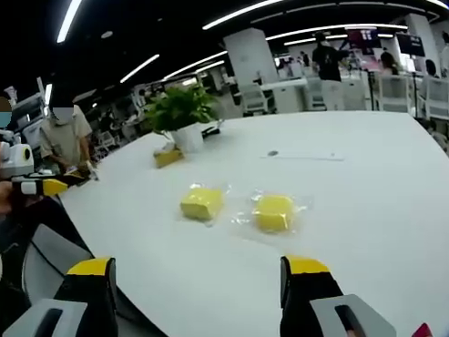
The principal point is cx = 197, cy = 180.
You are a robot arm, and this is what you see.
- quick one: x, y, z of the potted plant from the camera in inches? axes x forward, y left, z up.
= (31.9, 3.6, 10.9)
